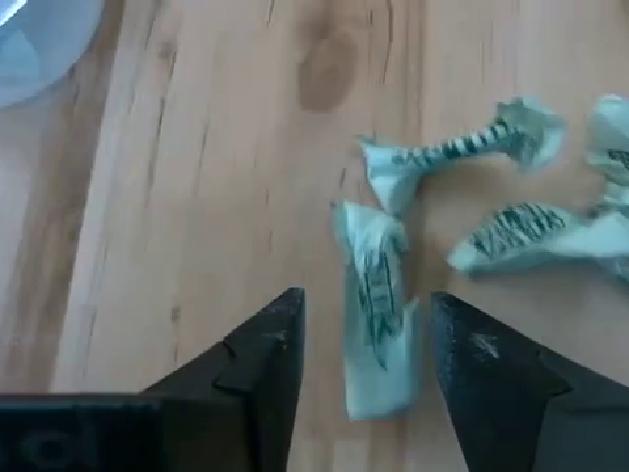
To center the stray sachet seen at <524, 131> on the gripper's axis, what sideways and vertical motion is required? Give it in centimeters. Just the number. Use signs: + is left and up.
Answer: [-3.9, 4.4]
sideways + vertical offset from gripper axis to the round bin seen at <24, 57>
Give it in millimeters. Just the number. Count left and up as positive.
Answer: [100, 64]
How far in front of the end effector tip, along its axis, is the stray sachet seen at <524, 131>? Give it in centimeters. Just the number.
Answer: 1.5
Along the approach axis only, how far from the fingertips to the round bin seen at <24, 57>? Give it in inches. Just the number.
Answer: 1.4
